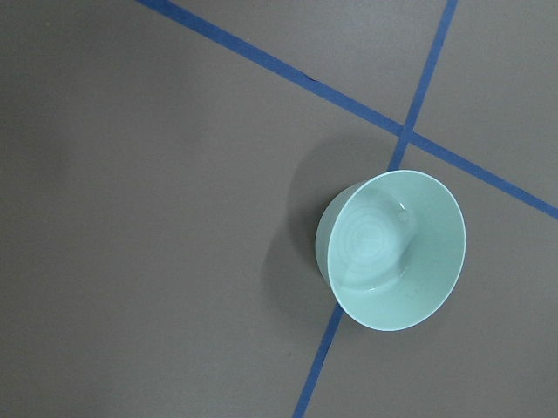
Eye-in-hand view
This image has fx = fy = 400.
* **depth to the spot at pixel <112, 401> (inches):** 11.2
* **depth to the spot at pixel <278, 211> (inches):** 12.1
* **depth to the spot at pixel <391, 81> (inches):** 12.8
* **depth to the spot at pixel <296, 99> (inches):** 11.8
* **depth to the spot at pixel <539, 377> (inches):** 16.8
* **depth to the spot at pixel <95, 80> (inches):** 10.1
